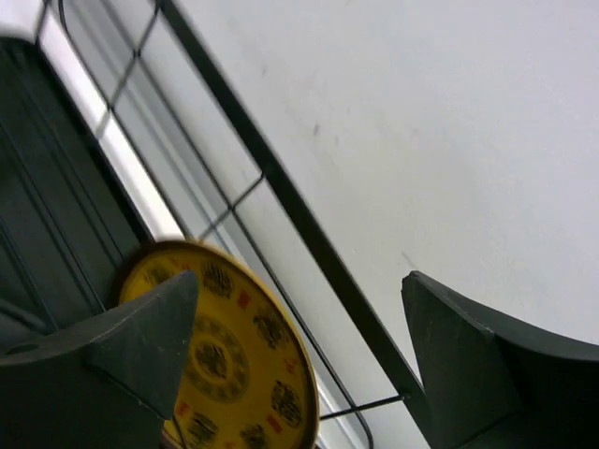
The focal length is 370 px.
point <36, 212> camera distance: 26.1 cm
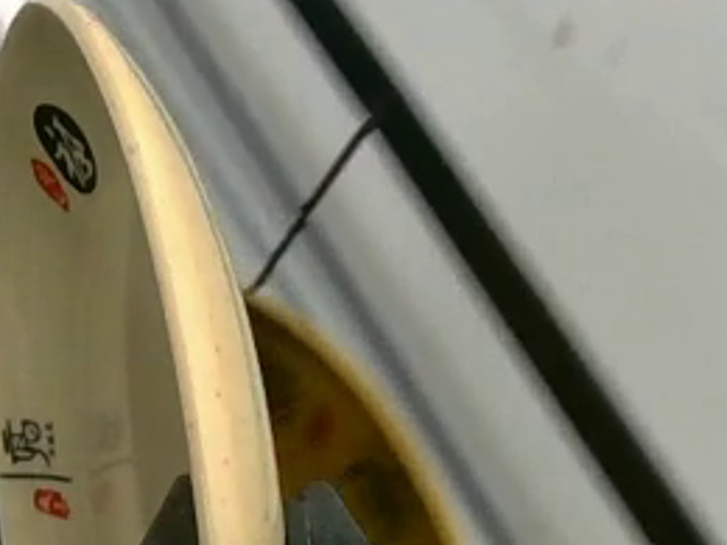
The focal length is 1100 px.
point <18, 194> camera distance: 20.7 cm
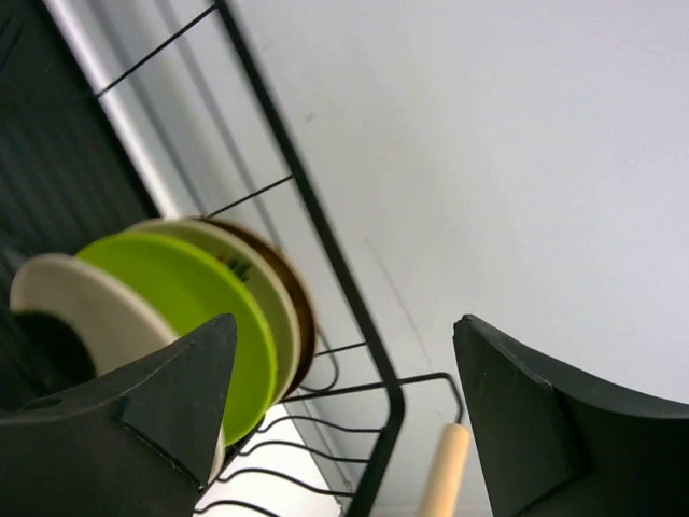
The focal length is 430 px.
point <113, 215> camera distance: 33.3 cm
